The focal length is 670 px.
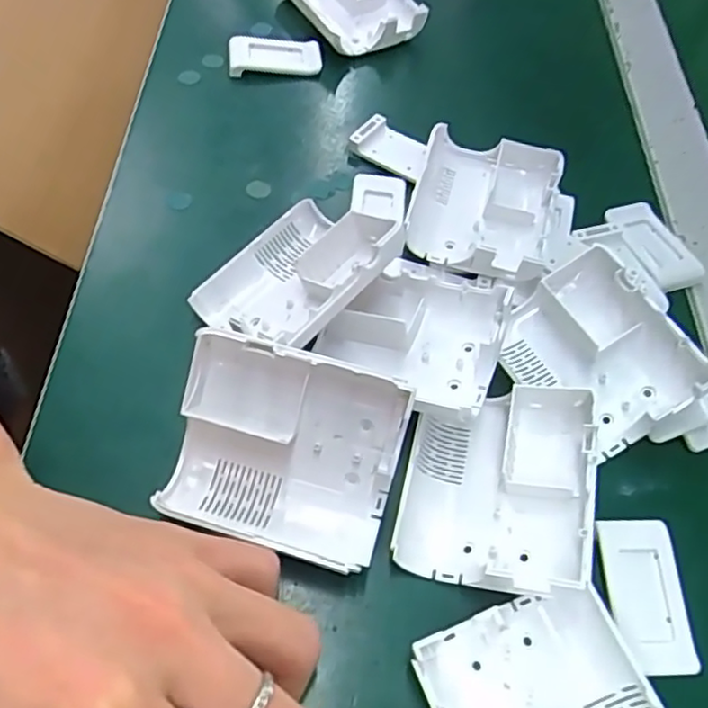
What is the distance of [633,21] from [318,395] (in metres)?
0.490

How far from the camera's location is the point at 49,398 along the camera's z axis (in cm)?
28.1

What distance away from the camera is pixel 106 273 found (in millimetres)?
308

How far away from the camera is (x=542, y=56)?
469mm

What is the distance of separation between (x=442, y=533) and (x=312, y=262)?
0.125m

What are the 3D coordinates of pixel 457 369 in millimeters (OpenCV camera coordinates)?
(43, 6, 280)

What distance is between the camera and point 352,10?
0.438 m

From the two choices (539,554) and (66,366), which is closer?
(539,554)

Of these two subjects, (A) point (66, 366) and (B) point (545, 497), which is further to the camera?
(A) point (66, 366)

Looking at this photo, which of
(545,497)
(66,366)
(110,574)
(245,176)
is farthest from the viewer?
(245,176)

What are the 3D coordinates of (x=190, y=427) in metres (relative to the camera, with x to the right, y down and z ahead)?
(-0.060, 0.027, 0.244)

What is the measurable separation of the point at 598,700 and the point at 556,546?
0.051m

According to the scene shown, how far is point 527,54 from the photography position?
468mm

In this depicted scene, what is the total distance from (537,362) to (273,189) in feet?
0.537

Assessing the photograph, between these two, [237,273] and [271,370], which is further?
[237,273]

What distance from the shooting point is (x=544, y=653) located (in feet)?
0.785

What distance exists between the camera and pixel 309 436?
245mm

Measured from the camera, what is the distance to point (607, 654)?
0.233m

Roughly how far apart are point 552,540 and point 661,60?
508 mm

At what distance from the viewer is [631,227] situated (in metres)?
0.362

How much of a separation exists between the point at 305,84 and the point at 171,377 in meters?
0.219

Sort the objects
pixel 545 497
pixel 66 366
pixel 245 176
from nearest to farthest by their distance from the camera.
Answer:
pixel 545 497
pixel 66 366
pixel 245 176

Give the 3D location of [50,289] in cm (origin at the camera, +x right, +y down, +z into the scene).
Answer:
(-16.5, -3.5, 35.9)
